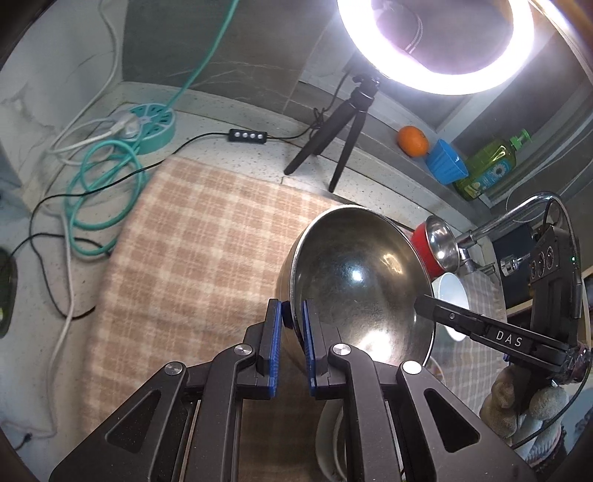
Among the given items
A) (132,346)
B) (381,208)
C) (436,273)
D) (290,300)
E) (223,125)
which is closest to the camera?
(290,300)

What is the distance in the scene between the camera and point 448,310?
14.7 centimetres

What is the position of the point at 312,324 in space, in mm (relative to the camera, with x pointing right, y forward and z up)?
(9, 98, -35)

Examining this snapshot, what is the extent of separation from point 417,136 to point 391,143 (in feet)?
0.20

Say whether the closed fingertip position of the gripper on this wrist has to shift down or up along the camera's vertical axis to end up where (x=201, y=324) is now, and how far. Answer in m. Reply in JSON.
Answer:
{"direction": "down", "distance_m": 0.041}

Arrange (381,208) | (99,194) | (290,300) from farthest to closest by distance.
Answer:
(381,208), (99,194), (290,300)

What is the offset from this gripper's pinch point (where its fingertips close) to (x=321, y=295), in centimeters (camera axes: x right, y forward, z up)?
(2.2, 4.1, -0.3)

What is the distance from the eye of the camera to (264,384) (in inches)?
2.59

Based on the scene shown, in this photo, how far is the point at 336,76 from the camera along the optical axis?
384 mm

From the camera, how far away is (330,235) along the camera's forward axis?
17.1 centimetres

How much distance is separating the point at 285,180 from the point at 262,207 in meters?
0.10

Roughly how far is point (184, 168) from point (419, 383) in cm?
31.5

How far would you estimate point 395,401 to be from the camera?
0.202 feet

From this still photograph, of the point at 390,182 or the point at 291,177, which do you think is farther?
the point at 390,182

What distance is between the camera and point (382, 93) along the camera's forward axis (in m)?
0.40

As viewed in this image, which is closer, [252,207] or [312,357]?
[312,357]

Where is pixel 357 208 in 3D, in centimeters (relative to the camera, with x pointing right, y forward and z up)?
(4.9, 16.6, 2.9)

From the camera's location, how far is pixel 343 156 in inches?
13.19

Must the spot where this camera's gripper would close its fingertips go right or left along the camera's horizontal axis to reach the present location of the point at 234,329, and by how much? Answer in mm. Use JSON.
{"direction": "left", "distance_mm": 58}

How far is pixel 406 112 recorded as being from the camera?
1.405 ft

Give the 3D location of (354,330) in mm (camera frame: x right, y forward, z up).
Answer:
(51, 173, -68)

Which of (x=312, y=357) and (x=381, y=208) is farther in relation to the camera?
(x=381, y=208)

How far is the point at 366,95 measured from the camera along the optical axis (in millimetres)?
246

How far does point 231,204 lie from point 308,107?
240mm

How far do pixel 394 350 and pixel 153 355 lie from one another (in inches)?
8.64

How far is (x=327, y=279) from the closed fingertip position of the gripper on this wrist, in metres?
0.06

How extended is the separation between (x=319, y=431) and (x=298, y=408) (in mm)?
38
